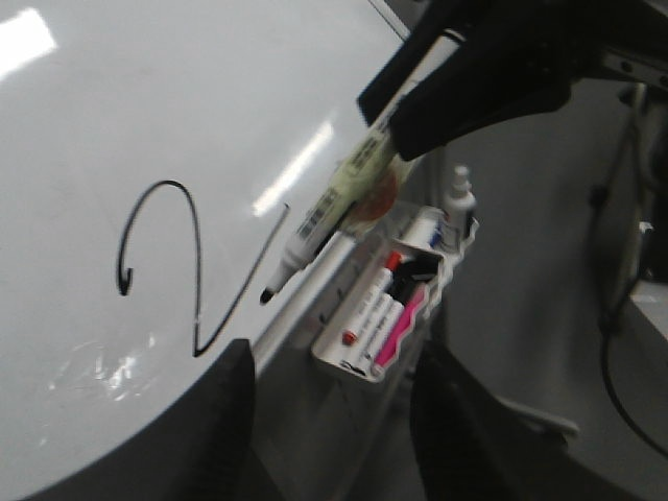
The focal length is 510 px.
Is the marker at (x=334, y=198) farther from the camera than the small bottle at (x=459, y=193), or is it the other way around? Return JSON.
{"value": "small bottle"}
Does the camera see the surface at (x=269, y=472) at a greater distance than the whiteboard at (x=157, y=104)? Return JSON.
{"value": true}
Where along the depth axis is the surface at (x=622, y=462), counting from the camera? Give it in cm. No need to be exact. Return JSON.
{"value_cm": 106}
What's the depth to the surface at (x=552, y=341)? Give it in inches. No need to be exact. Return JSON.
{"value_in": 50}
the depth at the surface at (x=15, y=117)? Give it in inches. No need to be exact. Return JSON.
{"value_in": 13}
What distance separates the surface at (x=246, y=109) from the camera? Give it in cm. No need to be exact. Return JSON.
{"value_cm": 44}
